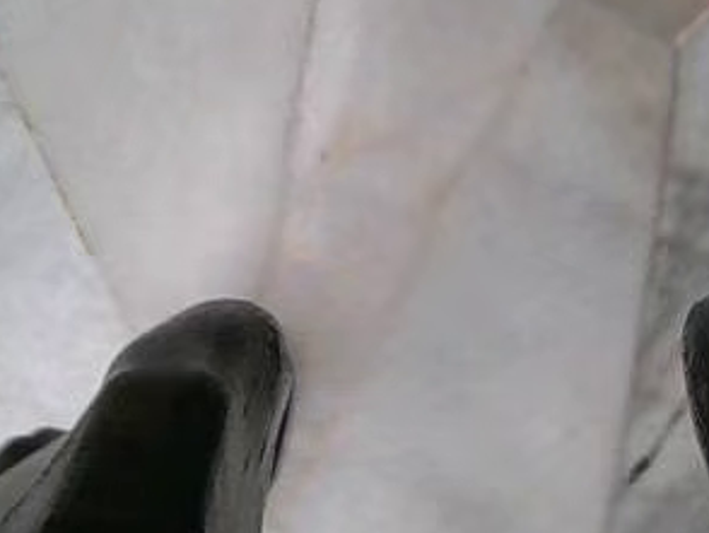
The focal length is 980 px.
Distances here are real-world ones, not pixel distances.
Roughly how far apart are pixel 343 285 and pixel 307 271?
0.083 ft

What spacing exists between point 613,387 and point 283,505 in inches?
9.16

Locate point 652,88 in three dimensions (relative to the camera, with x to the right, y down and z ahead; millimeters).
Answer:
(190, -114, 623)

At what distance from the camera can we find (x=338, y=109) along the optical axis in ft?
2.052

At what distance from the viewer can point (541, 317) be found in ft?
2.091

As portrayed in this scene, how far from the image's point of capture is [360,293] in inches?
25.07

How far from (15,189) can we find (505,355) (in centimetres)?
33.5

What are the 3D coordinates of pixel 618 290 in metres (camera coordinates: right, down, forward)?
(0.172, 0.016, 0.635)

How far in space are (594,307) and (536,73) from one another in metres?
0.155

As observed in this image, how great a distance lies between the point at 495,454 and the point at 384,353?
0.329 ft

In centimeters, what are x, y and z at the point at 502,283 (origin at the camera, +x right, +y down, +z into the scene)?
(9.7, 1.1, 63.5)

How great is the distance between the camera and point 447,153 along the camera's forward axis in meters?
0.628

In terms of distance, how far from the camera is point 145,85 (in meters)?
0.624

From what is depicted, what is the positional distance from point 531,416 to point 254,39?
0.303 meters

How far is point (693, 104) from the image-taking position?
62.4cm

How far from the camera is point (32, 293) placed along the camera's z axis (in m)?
0.638

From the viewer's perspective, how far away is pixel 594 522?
2.131 feet

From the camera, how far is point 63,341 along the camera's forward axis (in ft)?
2.102
